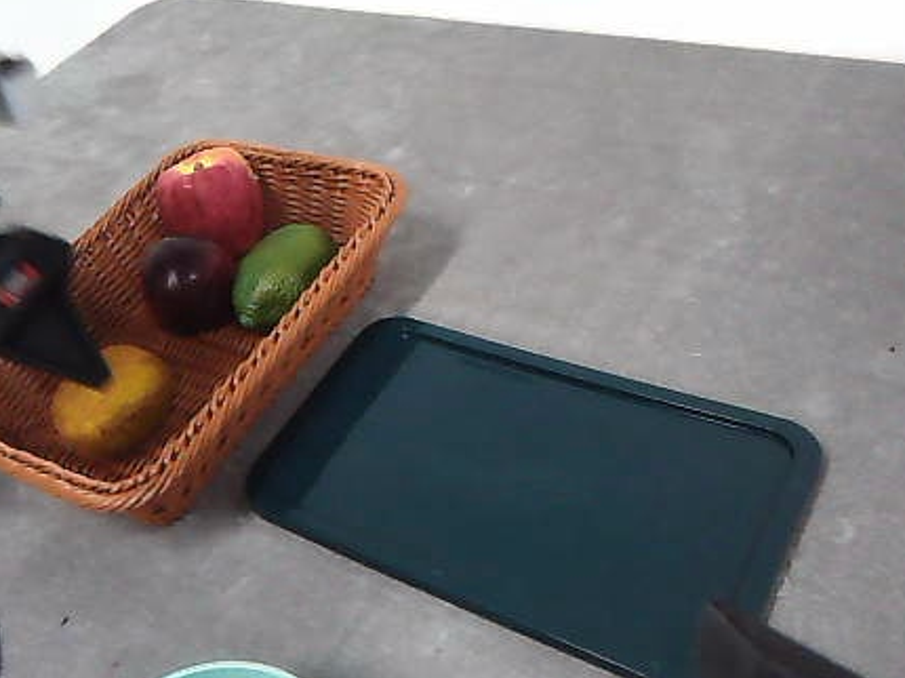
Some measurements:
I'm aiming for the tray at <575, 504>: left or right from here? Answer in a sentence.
From the hand's current position, the tray at <575, 504> is to the right.
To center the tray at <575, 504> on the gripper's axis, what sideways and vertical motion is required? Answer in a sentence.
To line the gripper up with the tray at <575, 504> in its own frame, it should move 11.4 cm right and 14.6 cm down.
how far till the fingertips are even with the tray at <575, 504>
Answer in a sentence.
The tray at <575, 504> lies ahead of the gripper tips, along the gripper axis, by 32.1 cm.
